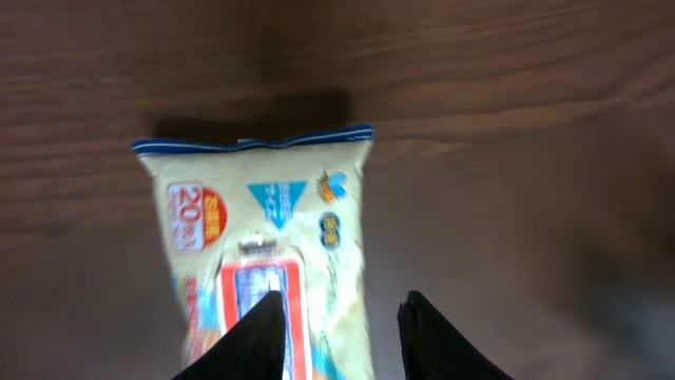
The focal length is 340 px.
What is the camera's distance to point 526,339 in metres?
0.260

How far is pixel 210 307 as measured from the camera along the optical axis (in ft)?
0.593

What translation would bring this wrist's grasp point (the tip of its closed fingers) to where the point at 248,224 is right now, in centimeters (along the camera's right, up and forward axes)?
(-4.7, 1.6, 8.3)

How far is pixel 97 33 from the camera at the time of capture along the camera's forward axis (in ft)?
0.659

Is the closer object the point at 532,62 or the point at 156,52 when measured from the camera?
the point at 156,52

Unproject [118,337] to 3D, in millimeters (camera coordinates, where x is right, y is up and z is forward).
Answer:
(-137, -91, 210)

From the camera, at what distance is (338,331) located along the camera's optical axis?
193mm

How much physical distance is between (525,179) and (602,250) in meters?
0.090

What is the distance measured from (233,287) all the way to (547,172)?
0.770 ft

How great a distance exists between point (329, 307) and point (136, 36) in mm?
197

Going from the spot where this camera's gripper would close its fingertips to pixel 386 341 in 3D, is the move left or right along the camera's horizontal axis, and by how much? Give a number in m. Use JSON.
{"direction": "right", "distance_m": 0.034}

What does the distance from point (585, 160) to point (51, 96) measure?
1.199 feet

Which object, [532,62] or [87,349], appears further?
[532,62]

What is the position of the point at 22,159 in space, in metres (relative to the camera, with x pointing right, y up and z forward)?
(-0.184, 0.018, 0.197)

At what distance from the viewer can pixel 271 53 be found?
0.219 m

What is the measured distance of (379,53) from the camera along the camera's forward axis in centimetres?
23.1

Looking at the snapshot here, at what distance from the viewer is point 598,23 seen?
259 mm

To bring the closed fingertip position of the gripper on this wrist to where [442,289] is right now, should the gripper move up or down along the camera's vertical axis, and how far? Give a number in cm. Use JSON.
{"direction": "down", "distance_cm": 3.7}

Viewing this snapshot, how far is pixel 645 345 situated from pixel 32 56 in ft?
1.584

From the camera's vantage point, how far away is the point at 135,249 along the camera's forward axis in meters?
0.209

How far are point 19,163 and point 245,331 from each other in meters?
0.213

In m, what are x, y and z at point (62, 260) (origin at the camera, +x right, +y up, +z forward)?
(-0.166, -0.041, 0.203)

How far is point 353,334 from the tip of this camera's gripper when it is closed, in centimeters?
11.4

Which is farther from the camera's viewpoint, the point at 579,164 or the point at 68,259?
the point at 579,164

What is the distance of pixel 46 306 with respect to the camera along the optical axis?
20.2 cm
